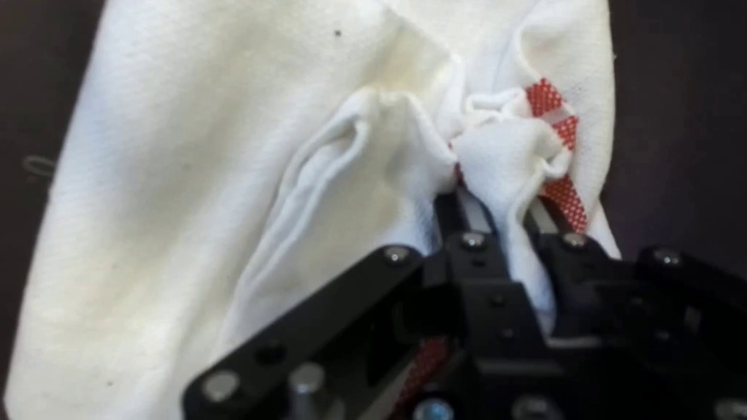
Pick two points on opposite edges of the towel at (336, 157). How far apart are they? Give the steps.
Physical span ≈ 17.1 cm
Edges: (60, 157), (610, 157)
Span in the image = 610 - 60 = 550 px
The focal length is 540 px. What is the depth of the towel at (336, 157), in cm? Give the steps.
Depth = focal length · physical span / span in the image = 540 · 17.1 / 550 = 16.8 cm
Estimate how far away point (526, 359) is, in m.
0.083
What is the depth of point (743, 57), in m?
0.220
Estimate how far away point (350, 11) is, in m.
0.162
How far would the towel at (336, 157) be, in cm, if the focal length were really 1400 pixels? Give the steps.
Depth = focal length · physical span / span in the image = 1400 · 17.1 / 550 = 43.5 cm
